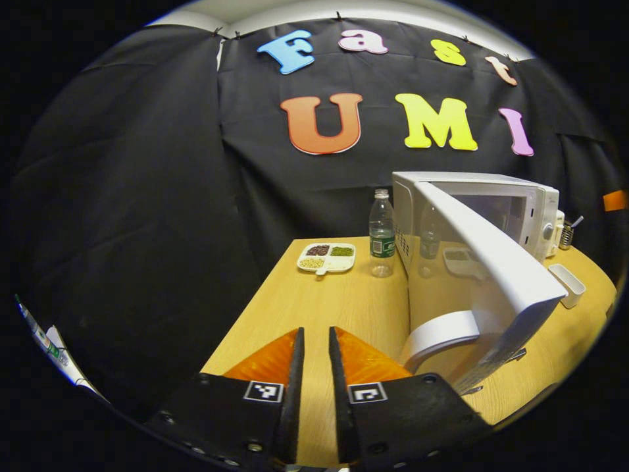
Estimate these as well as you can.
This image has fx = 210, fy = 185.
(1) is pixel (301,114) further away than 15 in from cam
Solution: yes
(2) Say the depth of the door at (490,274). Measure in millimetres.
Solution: approx. 83 mm
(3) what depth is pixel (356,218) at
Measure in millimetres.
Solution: approx. 745 mm
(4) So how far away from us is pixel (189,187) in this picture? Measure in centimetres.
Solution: approx. 58.8 cm
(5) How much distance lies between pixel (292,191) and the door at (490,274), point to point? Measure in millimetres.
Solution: approx. 697 mm
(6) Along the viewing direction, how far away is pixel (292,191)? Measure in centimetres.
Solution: approx. 72.6 cm
